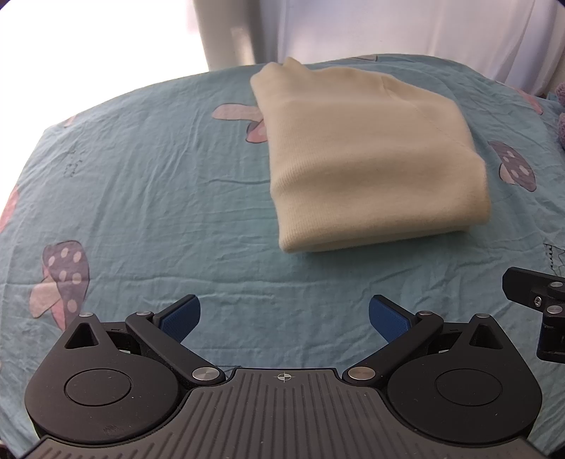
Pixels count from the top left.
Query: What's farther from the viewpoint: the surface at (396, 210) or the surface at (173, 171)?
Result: It's the surface at (173, 171).
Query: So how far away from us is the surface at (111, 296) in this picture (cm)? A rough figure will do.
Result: The depth is 22 cm.
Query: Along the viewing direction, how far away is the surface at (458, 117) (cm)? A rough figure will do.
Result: It's roughly 23 cm from the lens.
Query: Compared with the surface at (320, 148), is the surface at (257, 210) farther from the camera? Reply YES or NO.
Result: YES
